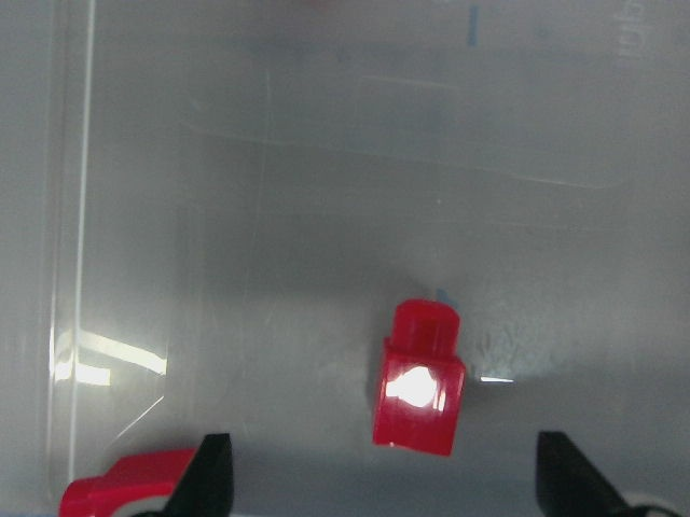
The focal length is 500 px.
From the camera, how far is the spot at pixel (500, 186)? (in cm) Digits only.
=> 21.8
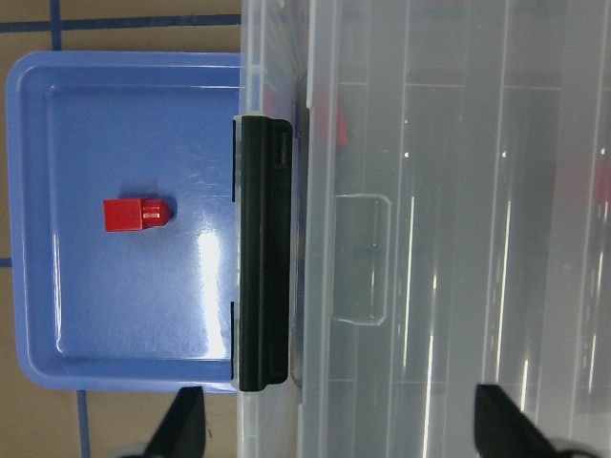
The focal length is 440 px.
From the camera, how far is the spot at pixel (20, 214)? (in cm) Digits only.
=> 43.5
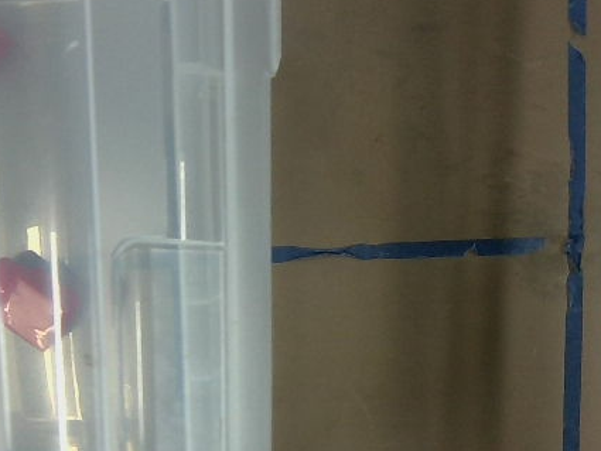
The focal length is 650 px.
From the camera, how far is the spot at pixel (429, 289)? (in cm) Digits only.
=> 39.3
